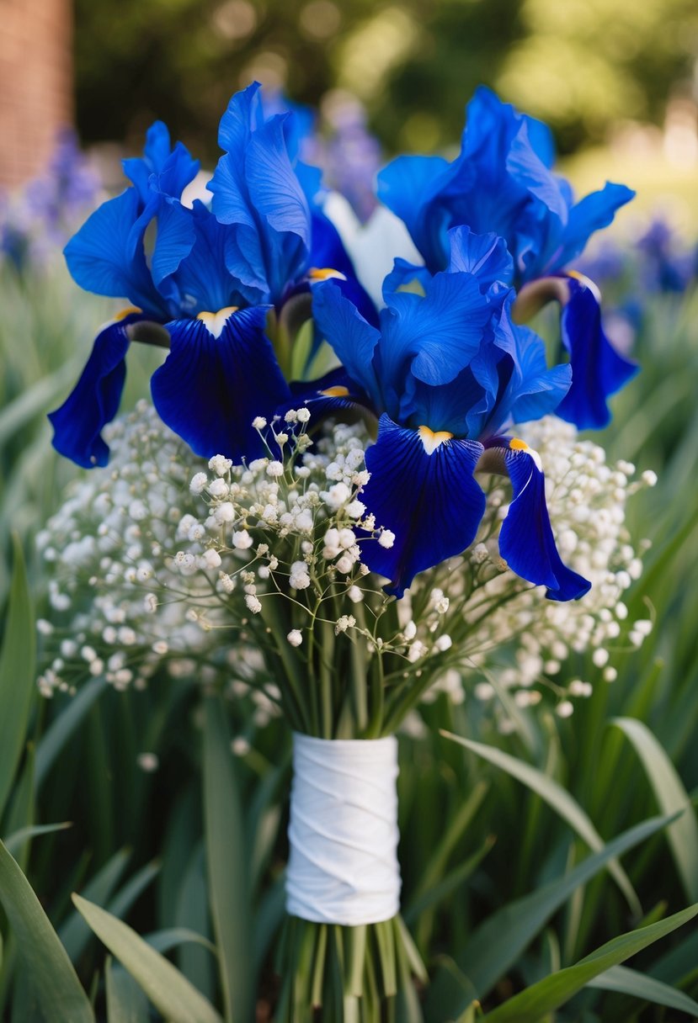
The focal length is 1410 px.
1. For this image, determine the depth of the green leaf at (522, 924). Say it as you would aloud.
sixty-one centimetres
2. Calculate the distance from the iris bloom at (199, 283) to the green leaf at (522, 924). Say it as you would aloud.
thirty centimetres
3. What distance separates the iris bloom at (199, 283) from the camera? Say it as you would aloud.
fifty-four centimetres
